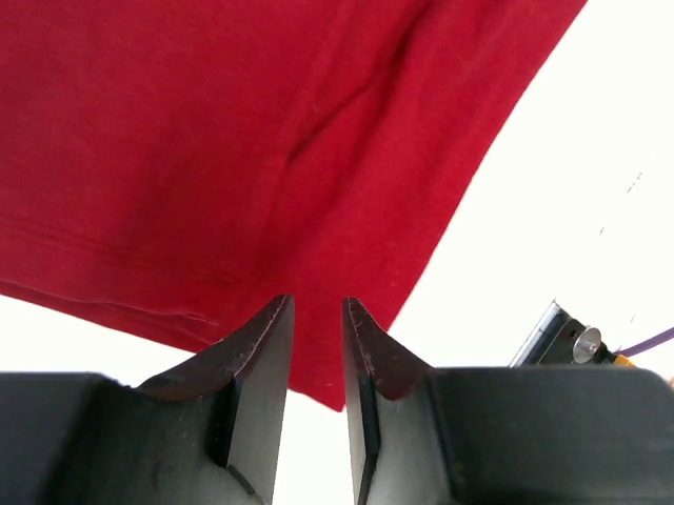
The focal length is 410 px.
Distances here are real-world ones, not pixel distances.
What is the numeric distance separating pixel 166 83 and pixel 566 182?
23.6cm

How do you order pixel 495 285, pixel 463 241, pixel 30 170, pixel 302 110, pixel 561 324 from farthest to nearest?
pixel 561 324
pixel 495 285
pixel 463 241
pixel 302 110
pixel 30 170

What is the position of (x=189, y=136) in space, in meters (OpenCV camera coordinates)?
(-0.058, -0.049, 0.163)

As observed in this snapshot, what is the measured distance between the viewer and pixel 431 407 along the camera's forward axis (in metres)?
0.037

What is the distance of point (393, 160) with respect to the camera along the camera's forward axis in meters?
0.200

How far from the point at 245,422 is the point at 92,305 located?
0.126 metres

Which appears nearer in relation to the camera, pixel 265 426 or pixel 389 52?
pixel 265 426

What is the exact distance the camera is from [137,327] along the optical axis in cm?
17.9

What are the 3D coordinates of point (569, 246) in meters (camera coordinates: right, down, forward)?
(0.161, -0.009, 0.278)

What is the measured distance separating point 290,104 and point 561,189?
0.186m

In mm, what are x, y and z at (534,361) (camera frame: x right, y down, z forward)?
(147, 74, 298)

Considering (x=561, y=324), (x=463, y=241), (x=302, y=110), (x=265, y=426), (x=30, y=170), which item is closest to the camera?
(x=265, y=426)

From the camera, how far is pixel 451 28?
0.618 ft

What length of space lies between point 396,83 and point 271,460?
16.2cm

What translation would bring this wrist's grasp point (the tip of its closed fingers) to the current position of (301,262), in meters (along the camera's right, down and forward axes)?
(-0.010, -0.015, 0.049)

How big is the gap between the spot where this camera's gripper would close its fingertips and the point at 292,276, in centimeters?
5.2

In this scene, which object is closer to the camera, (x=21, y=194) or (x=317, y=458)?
(x=21, y=194)

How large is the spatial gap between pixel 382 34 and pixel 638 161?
0.214 m

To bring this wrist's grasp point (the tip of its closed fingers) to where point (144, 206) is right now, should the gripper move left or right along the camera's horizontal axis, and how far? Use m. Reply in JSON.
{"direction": "left", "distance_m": 0.070}

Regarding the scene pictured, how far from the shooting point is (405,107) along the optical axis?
7.58 inches

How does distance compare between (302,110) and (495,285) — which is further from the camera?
(495,285)

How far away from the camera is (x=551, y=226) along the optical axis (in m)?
0.266

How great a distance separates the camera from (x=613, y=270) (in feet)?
1.004

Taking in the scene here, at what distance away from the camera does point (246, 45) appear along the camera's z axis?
161 millimetres

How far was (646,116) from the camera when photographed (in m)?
0.269

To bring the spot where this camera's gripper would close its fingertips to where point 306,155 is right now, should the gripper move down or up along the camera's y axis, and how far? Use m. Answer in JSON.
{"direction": "up", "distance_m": 0.064}

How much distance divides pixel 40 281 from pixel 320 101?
135 millimetres
